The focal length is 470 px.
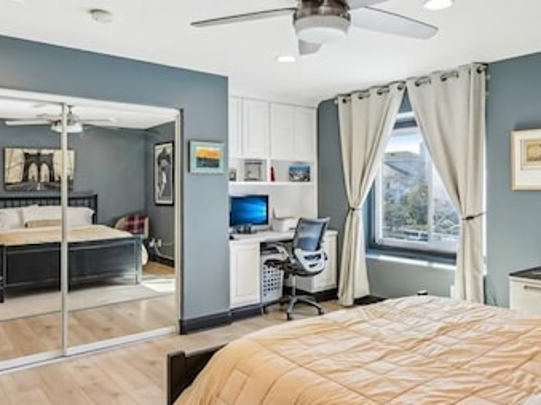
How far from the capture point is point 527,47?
346 centimetres

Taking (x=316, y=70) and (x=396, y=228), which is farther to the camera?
(x=396, y=228)

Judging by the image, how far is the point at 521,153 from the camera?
3730 millimetres

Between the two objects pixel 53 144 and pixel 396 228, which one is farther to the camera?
pixel 396 228

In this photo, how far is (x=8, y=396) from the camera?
3259 mm

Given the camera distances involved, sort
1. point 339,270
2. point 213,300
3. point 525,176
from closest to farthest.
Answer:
point 525,176 → point 213,300 → point 339,270

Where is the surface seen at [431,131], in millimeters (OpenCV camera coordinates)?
(1554, -681, 4308)

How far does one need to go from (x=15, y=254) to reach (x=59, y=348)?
83cm

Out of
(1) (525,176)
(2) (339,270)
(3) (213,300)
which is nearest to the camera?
(1) (525,176)

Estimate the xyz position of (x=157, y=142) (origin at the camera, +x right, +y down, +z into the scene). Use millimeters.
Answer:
(-1003, -546, 4317)

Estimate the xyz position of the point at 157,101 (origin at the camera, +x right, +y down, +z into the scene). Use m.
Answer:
(-0.99, -0.91, 4.24)

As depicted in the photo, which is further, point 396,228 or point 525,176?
point 396,228

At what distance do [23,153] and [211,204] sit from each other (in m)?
1.60

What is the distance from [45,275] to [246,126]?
2414 mm

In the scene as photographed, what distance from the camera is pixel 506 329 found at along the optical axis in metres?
2.04

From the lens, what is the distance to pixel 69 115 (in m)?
3.88

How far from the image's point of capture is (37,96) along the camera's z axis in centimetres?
370

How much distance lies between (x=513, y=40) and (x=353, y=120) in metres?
2.06

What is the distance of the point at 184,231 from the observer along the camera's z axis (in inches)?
173

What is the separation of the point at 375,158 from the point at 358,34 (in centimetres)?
192

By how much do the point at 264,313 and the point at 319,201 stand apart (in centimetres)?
160

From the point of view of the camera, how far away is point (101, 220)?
13.5 feet

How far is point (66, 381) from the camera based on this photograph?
3452 millimetres
